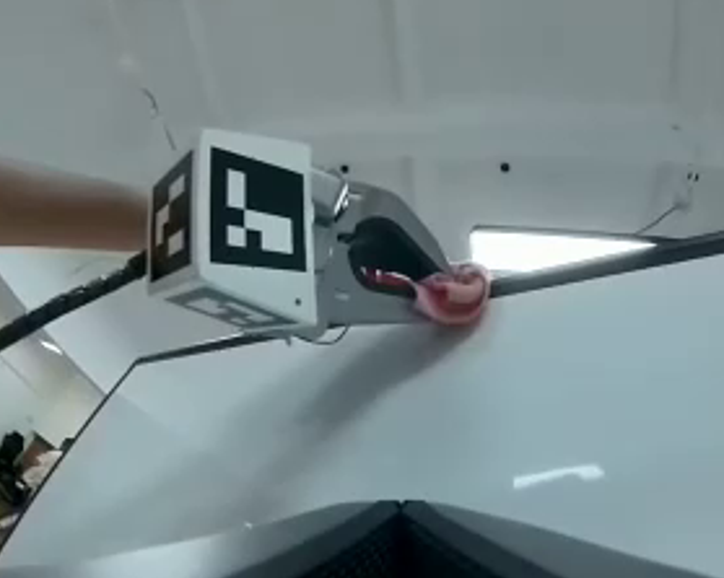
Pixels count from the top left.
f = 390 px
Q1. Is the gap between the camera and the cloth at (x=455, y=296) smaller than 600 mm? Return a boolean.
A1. true

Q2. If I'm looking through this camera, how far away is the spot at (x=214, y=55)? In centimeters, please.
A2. 237.9 cm

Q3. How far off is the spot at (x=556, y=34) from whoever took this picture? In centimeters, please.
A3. 161.2 cm

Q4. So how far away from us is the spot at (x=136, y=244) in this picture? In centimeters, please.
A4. 25.6 cm

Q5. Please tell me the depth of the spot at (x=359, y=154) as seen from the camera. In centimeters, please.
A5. 242.7 cm

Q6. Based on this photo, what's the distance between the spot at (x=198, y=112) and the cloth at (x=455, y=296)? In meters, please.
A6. 3.052 m

